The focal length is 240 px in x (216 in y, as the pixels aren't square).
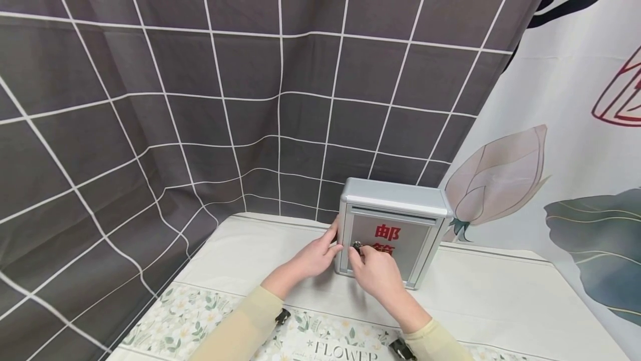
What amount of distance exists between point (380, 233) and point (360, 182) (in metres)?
0.130

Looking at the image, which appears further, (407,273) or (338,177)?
(338,177)

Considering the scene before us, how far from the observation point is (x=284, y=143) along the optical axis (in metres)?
0.615

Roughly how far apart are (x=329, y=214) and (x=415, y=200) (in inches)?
13.48

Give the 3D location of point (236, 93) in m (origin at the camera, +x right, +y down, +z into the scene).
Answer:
(-0.166, -0.198, 0.484)

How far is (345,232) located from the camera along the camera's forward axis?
0.529 m

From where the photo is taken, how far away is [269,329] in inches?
17.60

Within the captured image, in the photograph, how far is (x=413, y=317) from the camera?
39.7 centimetres

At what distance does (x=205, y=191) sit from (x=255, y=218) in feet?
0.636

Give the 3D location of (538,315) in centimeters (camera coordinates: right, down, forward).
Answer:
(50.2, 34.0, 53.3)

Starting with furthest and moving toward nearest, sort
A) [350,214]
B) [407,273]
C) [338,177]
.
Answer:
[338,177] > [407,273] > [350,214]

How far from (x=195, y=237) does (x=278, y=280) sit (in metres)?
0.337

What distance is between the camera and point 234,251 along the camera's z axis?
0.684m

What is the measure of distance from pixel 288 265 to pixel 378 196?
249mm

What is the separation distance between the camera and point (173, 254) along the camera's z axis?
596mm

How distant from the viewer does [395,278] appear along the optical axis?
447mm

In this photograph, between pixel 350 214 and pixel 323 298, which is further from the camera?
pixel 323 298

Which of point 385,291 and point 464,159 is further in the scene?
point 464,159

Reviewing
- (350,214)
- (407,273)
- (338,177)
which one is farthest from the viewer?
(338,177)

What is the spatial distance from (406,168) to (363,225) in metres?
0.210

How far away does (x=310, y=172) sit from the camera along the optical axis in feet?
2.152

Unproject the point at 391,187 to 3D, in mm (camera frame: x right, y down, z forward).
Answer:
(158, 17, 500)

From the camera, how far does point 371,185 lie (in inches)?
19.98
